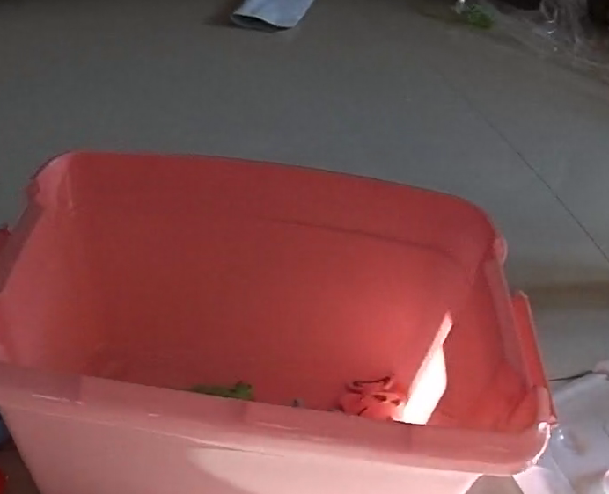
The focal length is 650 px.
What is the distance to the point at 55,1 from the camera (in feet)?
3.546

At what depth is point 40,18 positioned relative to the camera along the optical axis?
39.65 inches

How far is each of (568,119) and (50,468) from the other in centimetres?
90.1

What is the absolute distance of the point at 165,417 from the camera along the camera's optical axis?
9.60 inches

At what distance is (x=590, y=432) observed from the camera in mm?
457

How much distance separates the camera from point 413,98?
89.0 cm

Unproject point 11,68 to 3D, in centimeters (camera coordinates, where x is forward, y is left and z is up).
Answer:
(84.0, 38.8, 27.0)

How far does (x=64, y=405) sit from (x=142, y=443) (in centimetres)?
5.2

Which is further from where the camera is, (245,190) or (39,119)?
(39,119)

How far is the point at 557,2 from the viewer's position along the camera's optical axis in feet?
4.187

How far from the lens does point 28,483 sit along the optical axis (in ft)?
1.199

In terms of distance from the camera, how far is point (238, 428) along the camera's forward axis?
24.5 centimetres

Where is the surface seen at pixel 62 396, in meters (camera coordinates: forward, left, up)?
(0.242, 0.095, -0.058)

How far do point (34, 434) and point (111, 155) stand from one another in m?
0.173

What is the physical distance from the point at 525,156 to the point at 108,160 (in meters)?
0.597

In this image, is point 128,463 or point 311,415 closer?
point 311,415

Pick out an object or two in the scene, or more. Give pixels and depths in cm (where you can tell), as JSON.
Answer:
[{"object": "pink storage bin", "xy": [229, 488], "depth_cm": 30.6}, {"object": "orange fish", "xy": [374, 400]}, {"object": "green toy", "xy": [224, 391]}]

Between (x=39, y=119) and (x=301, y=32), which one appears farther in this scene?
(x=301, y=32)
